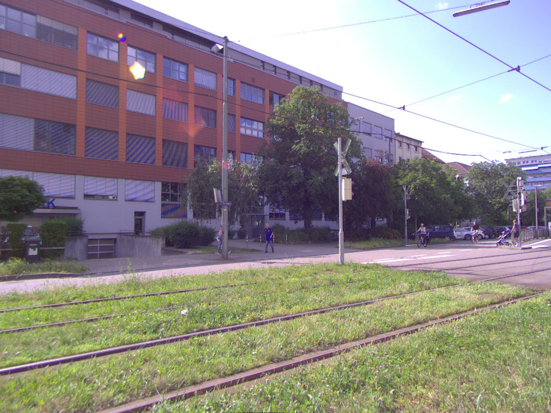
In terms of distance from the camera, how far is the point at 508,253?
15945 millimetres

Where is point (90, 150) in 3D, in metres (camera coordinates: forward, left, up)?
(30.00, 16.73, 4.84)

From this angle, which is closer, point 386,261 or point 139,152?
point 386,261

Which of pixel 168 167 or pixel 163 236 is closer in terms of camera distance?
pixel 163 236

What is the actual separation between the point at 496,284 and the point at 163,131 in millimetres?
32735

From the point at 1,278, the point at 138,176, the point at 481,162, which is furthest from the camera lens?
the point at 481,162

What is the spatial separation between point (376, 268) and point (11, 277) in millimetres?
11561

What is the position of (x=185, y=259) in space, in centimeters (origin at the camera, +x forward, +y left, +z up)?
(1505, 403, -229)

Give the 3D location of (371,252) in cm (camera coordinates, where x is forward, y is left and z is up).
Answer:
(1800, -501, -232)

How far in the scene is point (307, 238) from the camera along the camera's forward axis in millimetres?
29609

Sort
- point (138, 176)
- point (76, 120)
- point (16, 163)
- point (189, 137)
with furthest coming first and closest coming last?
point (189, 137) → point (138, 176) → point (76, 120) → point (16, 163)

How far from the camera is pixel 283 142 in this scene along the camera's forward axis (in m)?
29.3

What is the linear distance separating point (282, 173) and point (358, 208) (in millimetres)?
9950

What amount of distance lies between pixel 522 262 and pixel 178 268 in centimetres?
1228

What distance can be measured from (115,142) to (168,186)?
6466 millimetres

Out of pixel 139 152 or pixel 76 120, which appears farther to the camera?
pixel 139 152

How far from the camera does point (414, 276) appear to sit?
8608 millimetres

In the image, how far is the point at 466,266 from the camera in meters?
11.1

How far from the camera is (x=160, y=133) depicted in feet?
113

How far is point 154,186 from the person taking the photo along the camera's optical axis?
111ft

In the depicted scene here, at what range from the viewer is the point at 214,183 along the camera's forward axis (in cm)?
1947

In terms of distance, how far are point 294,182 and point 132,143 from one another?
16498 mm

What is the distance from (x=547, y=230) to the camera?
110 ft
